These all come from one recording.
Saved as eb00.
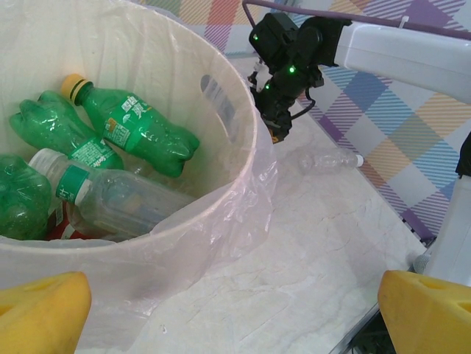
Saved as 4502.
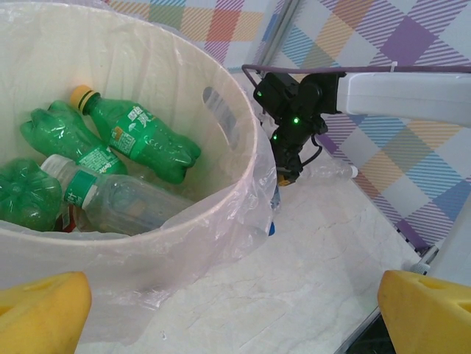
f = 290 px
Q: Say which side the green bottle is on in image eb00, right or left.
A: left
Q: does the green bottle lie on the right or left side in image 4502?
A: left
